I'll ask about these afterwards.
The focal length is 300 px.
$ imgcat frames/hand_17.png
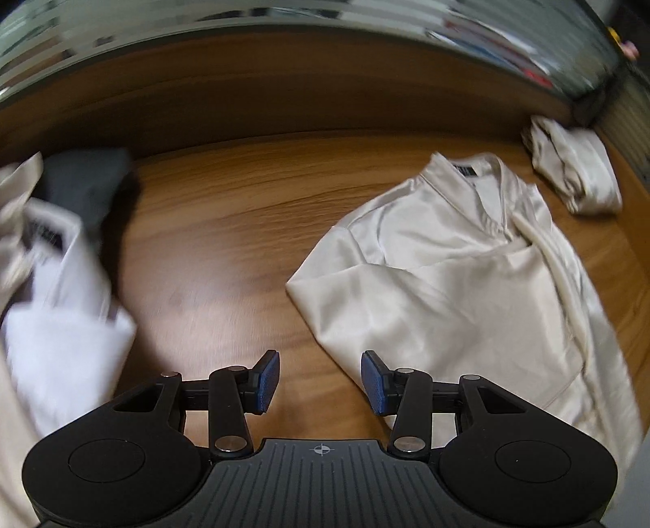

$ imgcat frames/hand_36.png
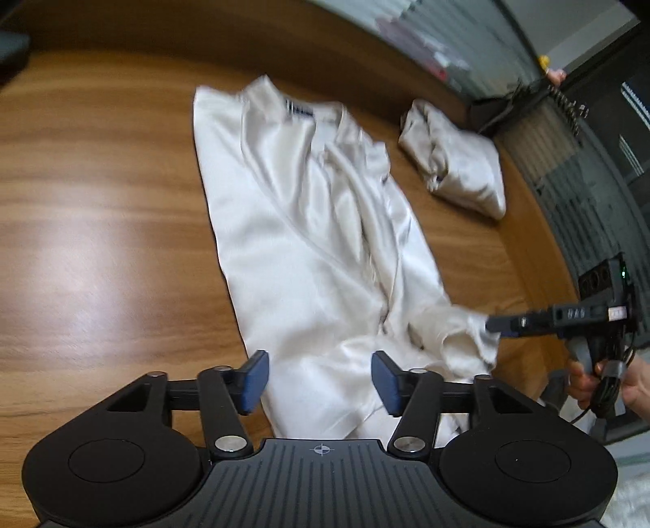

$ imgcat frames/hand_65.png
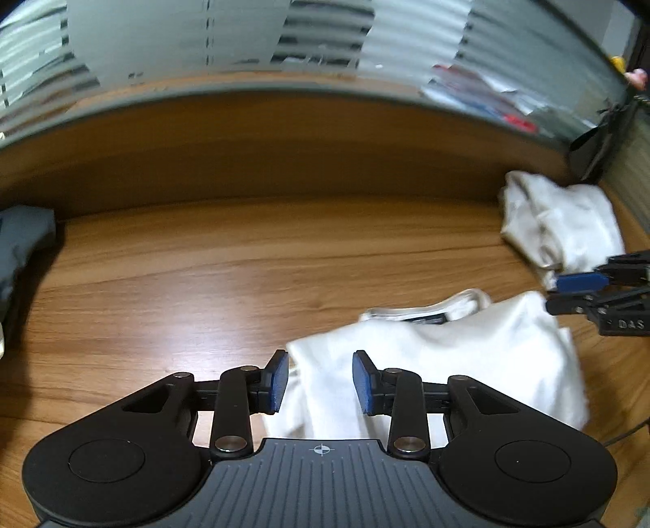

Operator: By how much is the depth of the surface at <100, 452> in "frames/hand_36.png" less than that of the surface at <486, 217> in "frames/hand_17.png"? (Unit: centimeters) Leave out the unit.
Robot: 23.5
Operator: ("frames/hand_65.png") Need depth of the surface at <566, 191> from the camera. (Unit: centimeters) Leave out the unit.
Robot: 33.6
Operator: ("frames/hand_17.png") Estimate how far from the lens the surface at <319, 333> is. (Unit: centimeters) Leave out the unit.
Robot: 19.8
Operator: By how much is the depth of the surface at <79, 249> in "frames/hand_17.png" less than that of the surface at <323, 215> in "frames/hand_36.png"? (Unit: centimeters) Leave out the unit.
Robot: 10.1
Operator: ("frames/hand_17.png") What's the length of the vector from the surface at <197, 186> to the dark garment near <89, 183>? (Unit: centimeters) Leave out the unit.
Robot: 10.3
